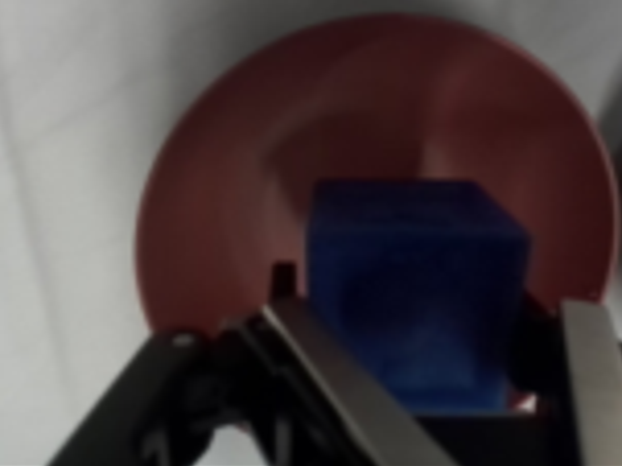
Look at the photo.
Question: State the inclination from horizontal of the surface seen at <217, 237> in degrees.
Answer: 55

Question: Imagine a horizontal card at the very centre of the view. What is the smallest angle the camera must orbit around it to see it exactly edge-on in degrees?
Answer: 69

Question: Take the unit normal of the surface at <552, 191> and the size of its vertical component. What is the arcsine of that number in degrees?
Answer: 25

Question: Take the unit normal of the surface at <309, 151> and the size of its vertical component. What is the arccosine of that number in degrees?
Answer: 1

